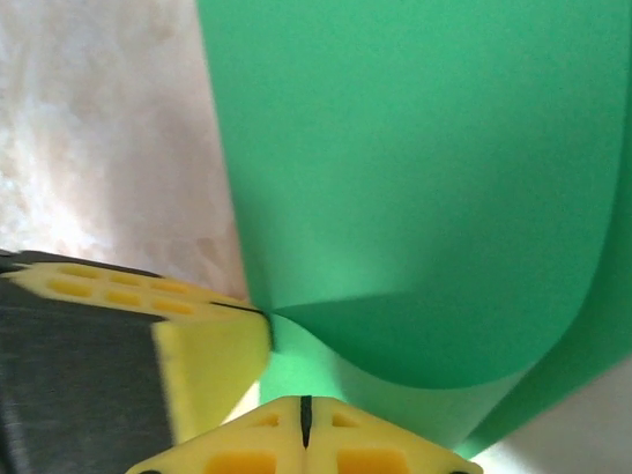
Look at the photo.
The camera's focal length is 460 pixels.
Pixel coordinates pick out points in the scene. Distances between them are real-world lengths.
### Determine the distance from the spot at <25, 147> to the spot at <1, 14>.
It's about 0.070m.

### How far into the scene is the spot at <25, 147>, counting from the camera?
Depth: 0.247m.

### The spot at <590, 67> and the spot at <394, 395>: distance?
~0.077m

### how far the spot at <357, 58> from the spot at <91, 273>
Around 0.091m.

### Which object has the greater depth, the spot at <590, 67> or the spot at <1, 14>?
The spot at <1, 14> lies farther out.

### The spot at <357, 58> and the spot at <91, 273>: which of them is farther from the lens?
Probably the spot at <91, 273>.

